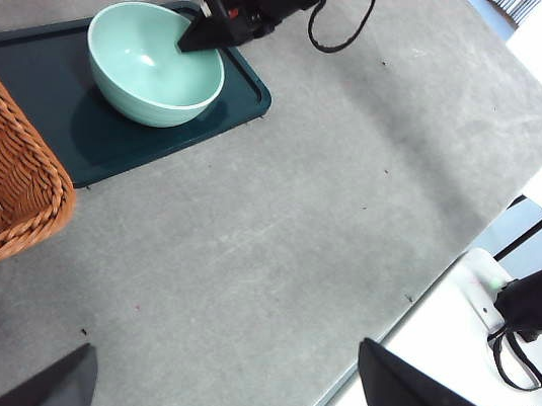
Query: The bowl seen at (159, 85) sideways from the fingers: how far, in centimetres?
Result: 7.0 centimetres to the left.
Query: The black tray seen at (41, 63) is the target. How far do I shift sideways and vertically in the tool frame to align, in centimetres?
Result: 17.1 centimetres to the left / 7.8 centimetres up.
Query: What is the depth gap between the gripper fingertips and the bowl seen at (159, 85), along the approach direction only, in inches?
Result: 14.8 inches.
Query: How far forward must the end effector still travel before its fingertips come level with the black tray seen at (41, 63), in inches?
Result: 13.5 inches.
